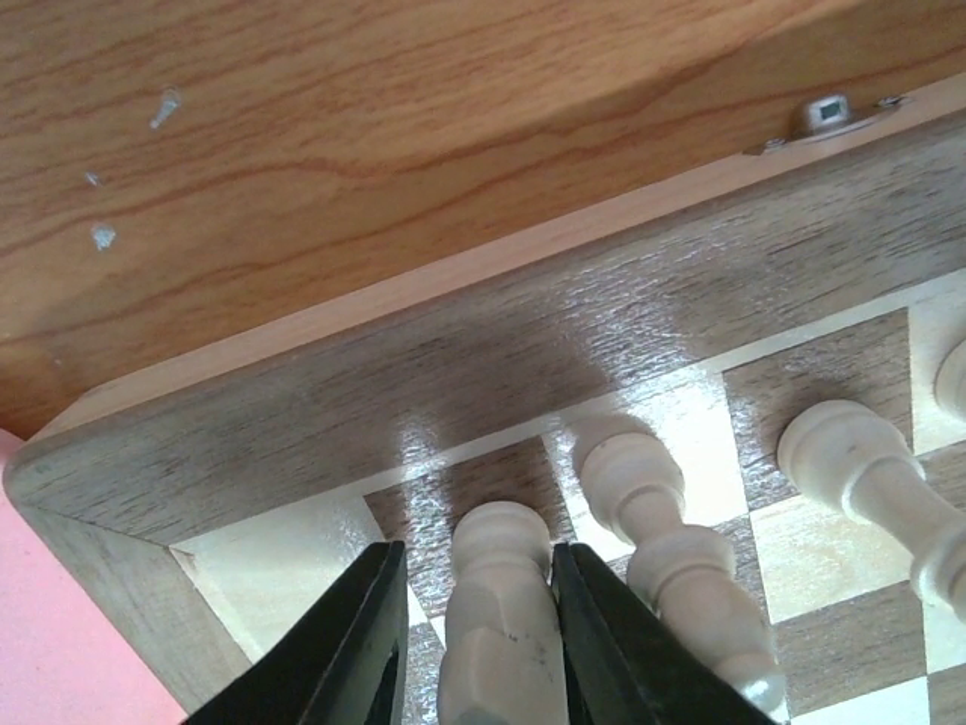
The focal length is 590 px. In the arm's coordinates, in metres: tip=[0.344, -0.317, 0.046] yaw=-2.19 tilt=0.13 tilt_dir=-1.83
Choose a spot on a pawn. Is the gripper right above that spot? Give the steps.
Pawn: at (501, 672)
Spot straight below the gripper: (481, 578)
Gap right in the image ≈ 0.000 m
Gap up in the image ≈ 0.007 m, after correcting for the viewing angle (in raw pixels, the point is below the landing spot)
Image right, in the arm's axes = (cos(yaw), sin(yaw)) = (cos(-2.19), sin(-2.19)) = (-0.580, -0.814)
Image up, in the arm's axes = (-sin(yaw), cos(yaw)) = (0.814, -0.580)
Move = gap right × image right + gap up × image up = 0.000 × (-0.580, -0.814) + 0.007 × (0.814, -0.580) = (0.006, -0.004) m
Target = tip + move = (0.344, -0.317) + (0.006, -0.004) = (0.350, -0.321) m
Length of the move = √(0.006² + (-0.004)²) = 0.007 m
Lined up (within 0.02 m)? 0.007 < 0.02, so yes
